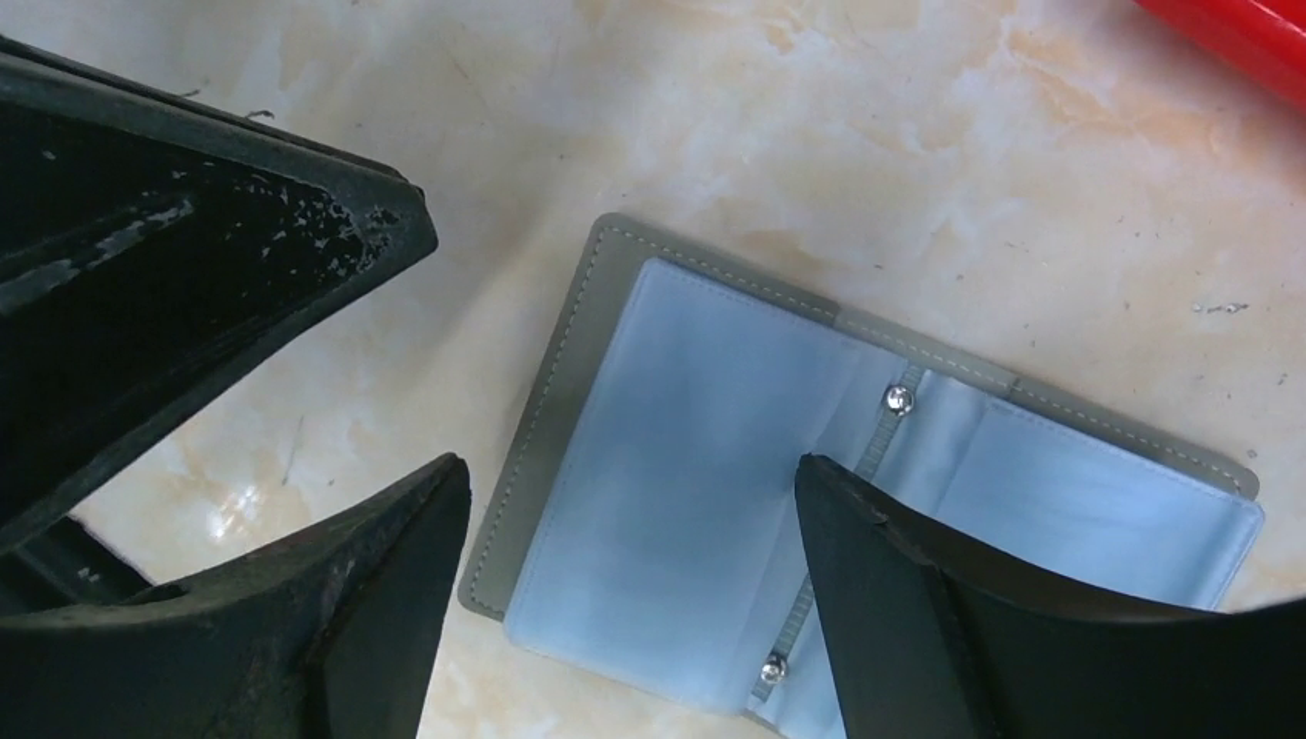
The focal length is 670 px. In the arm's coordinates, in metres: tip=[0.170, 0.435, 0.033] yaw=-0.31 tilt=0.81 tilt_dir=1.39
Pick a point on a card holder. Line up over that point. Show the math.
Card holder: pixel (713, 376)
Spot straight below the gripper: (644, 453)
Offset right in the picture ≈ 0.017 m
Offset up in the picture ≈ 0.019 m
Picture right, in the arm's axes = (cos(yaw), sin(yaw)) = (cos(-0.31), sin(-0.31)) = (0.952, -0.305)
Picture up, in the arm's axes = (-sin(yaw), cos(yaw)) = (0.305, 0.952)
Move = offset right × picture right + offset up × picture up = 0.017 × (0.952, -0.305) + 0.019 × (0.305, 0.952) = (0.022, 0.013) m
Goal = tip + move = (0.170, 0.435) + (0.022, 0.013) = (0.192, 0.448) m
Length of the move = √(0.022² + 0.013²) = 0.026 m
Already lined up (within 0.02 m)? 0.026 ≥ 0.02, so no
